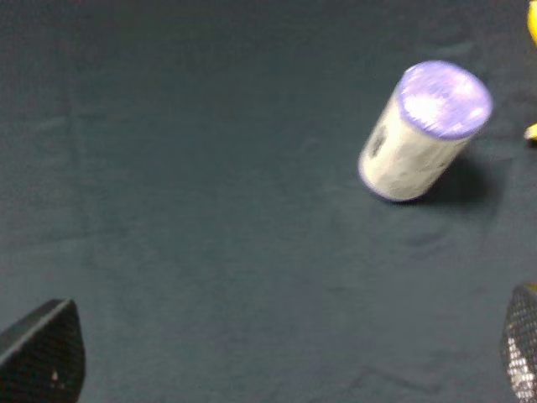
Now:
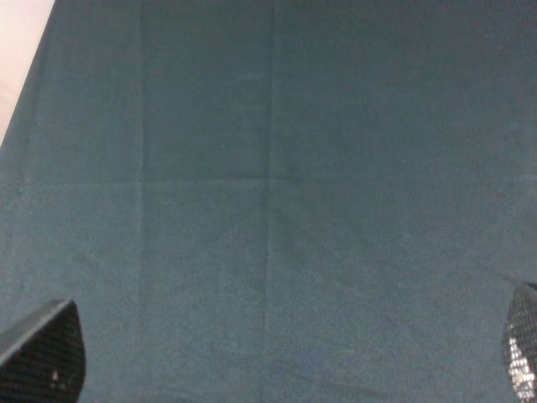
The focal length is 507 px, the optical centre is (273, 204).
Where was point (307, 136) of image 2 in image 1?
[123, 181]
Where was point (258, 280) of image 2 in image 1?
[96, 346]
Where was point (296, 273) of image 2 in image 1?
[135, 329]
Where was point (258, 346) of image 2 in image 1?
out of view
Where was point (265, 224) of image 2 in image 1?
[95, 285]
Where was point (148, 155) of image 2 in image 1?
out of view
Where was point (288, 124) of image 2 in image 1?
[100, 172]
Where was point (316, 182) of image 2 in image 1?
[141, 229]
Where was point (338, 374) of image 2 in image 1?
out of view
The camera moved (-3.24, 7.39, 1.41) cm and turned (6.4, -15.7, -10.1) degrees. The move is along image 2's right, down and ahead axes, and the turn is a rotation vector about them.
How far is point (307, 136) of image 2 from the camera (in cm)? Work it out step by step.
In image 1: (123, 181)
Lens distortion: small
Without the rotation = (123, 181) rotated by (-6.4, 15.7, 10.1) degrees = (267, 225)
Parallax in y = 225 - 136 = 89 px
Pixels from centre = 225 - 204 = 21 px
Depth = (focal length × move down - pixels from centre × move ahead) / parallax = (507 × 7.39 - 21 × 1.41) / 89 = (3746.73 - 29.61) / 89 = 3717.12 / 89 = 41.8 cm
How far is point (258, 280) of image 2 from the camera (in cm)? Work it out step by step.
In image 1: (96, 346)
Lens distortion: small
Without the rotation = (96, 346) rotated by (-6.4, 15.7, 10.1) degrees = (212, 377)
Parallax in y = 377 - 280 = 97 px
Pixels from centre = 377 - 204 = 173 px
Depth = (focal length × move down - pixels from centre × move ahead) / parallax = (507 × 7.39 - 173 × 1.41) / 97 = (3746.73 - 243.93) / 97 = 3502.8 / 97 = 36.1 cm
